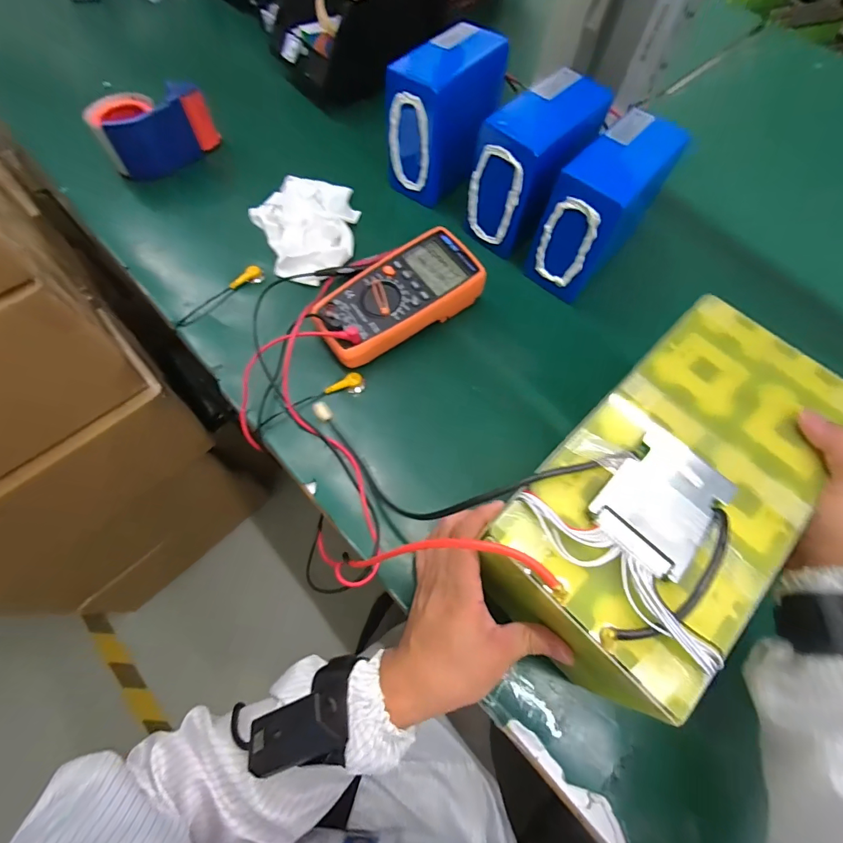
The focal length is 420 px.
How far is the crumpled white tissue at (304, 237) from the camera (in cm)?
53.4
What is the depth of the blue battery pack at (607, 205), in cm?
48.4
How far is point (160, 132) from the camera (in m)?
0.545
